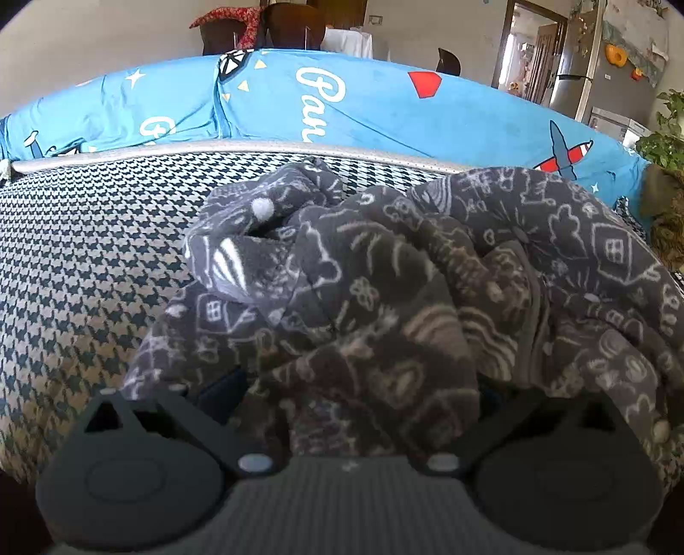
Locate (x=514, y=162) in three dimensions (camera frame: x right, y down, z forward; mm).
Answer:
(300, -238, 486)

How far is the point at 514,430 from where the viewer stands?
2.64 inches

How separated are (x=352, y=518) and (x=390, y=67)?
563 millimetres

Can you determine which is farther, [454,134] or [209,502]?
[454,134]

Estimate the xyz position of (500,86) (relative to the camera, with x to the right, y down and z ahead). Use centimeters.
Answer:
(190.0, -261.6, 304.1)

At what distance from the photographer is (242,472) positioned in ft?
0.18

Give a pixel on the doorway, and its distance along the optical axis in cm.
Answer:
(523, 48), 285.3 cm

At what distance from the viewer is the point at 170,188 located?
1.115 feet

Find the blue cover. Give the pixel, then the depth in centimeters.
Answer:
(364, 106), 44.5 centimeters

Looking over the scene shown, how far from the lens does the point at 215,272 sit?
149mm

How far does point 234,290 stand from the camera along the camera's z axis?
144mm

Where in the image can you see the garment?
[385,290]

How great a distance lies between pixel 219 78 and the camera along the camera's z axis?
0.40 meters

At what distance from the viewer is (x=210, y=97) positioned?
416 mm

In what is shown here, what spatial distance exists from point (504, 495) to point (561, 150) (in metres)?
0.66

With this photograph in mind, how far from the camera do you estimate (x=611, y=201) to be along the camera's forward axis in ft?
1.67

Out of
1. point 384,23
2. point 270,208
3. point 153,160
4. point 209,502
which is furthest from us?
point 384,23

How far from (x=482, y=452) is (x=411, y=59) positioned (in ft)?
13.79

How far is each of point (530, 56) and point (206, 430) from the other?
5064 mm

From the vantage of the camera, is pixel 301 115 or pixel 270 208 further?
pixel 301 115
